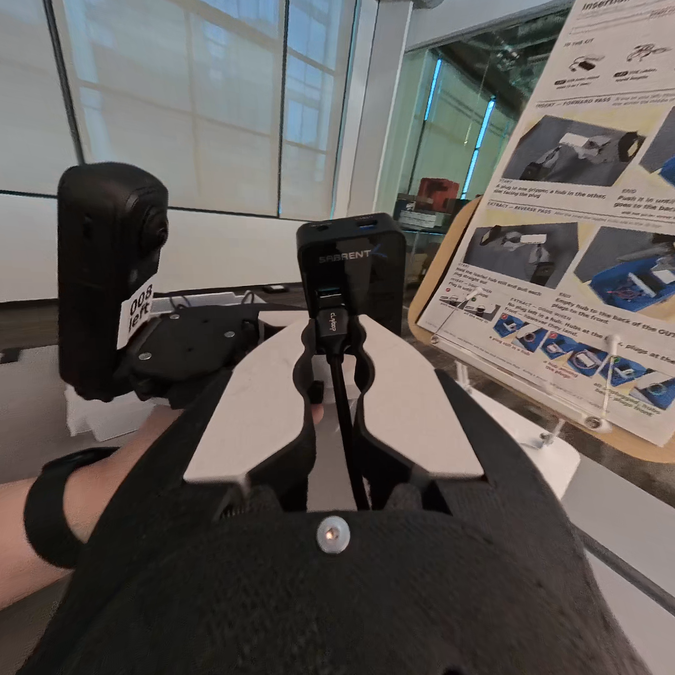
The black USB plug near (x=330, y=325): more than 30 centimetres from the lens or not? True or false?
=> False.
camera to the hub near (x=368, y=263) distance pls
=> 13 centimetres.
Estimate the true distance between the point at (x=460, y=152) and the hub near (x=368, y=263).
=> 553 centimetres.
